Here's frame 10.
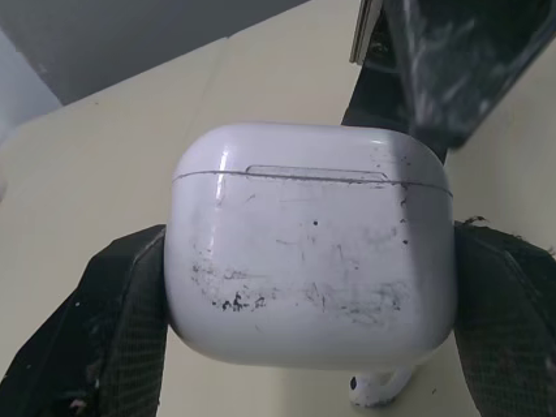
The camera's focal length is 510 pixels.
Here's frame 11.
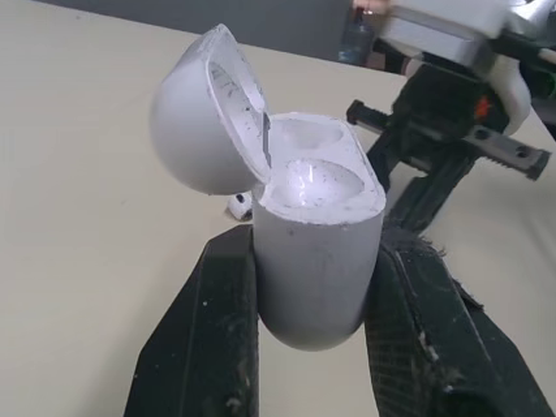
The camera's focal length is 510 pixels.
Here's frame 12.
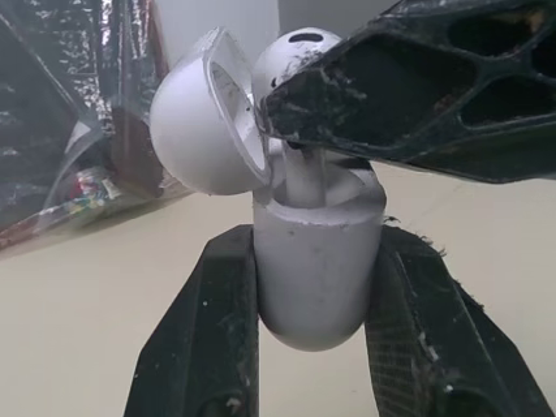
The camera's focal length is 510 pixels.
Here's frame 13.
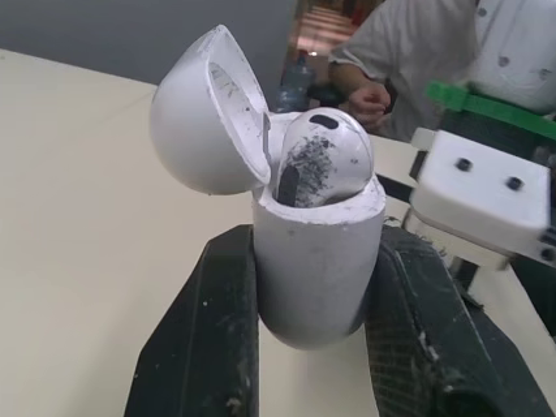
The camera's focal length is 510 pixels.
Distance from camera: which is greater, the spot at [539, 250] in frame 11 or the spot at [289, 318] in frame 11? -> The spot at [539, 250] in frame 11
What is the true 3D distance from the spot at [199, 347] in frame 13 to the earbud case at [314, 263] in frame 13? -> 0.020 m
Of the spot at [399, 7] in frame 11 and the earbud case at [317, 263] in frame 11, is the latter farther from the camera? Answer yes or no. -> No
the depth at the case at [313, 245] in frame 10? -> 0.082 m
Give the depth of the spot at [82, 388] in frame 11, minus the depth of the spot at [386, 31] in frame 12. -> 0.128 m
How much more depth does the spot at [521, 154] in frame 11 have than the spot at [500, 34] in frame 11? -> 0.046 m
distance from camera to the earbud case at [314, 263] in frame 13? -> 0.073 m
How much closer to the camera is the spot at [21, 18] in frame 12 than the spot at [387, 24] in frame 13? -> 0.611 m
